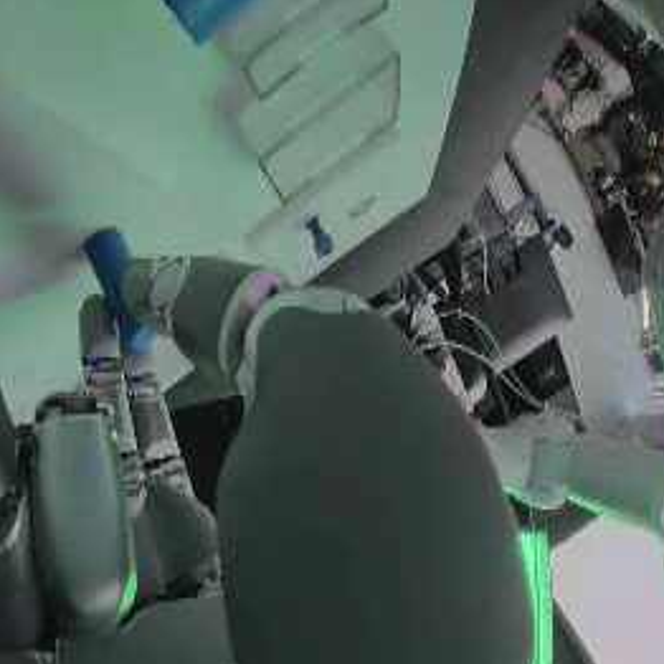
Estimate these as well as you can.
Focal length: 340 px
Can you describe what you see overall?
Grey robotic fingers and a large dark rounded hand part fill the lower part of the view, with a blue object by the fingers on the left. Behind them is a pale, green-tinted surface with outlined shapes and a small blue item on it. On the right, there is a cluttered area with cables and assorted equipment.
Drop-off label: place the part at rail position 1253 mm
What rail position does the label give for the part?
1253 mm
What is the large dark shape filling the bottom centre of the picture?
It is a smooth, rounded dark grey part that looks like a piece of the robot's hand.
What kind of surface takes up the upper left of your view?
It is a smooth, pale surface with a greenish tint, like a tabletop.
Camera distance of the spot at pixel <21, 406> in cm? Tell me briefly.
17.2 cm or so.
